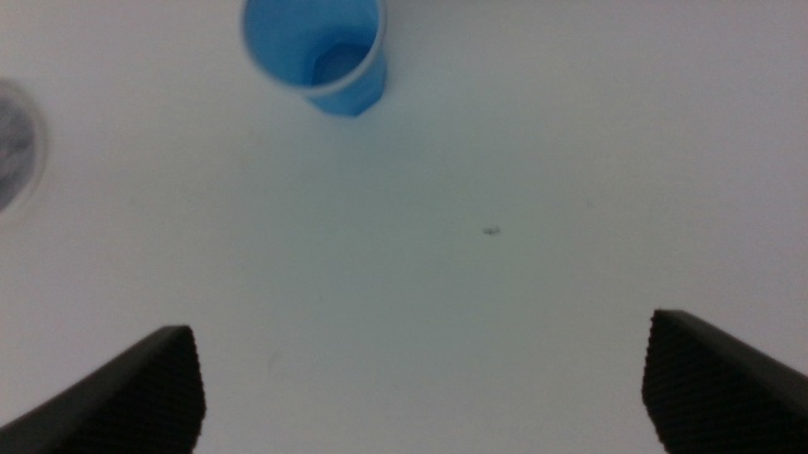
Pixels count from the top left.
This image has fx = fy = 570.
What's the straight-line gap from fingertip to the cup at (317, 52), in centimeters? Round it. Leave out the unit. 26
